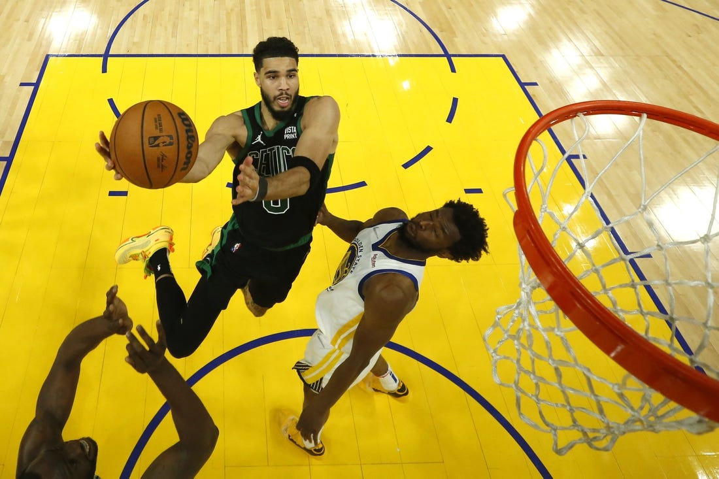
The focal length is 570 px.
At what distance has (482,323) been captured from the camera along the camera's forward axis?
13.7 feet

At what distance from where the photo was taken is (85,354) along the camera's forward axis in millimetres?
2709

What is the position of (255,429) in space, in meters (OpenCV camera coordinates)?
(-0.64, 1.16, 3.48)

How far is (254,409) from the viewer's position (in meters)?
3.57

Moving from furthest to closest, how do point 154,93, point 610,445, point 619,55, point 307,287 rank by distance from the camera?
point 619,55 > point 154,93 > point 307,287 > point 610,445

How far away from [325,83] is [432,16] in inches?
88.4

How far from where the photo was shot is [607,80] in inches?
258

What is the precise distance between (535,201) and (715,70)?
3750 mm

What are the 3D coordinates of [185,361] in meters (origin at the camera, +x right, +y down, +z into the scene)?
(-1.14, 0.80, 3.75)

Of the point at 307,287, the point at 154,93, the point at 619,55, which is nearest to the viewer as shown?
the point at 307,287

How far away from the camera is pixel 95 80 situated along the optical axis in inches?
227

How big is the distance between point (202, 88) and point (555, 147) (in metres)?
3.58

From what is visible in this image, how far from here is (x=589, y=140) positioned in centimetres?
574

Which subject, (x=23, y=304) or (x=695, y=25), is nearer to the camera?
(x=23, y=304)

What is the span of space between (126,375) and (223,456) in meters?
0.85

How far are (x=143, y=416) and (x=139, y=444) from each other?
0.58 feet

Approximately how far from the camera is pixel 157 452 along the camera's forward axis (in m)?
3.30

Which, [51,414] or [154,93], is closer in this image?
[51,414]

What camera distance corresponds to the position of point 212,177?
497 cm

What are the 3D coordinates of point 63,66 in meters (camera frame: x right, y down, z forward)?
(-3.08, -1.79, 5.91)

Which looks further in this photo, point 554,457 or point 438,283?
point 438,283

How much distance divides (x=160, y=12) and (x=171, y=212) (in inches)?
142

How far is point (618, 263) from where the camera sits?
475cm
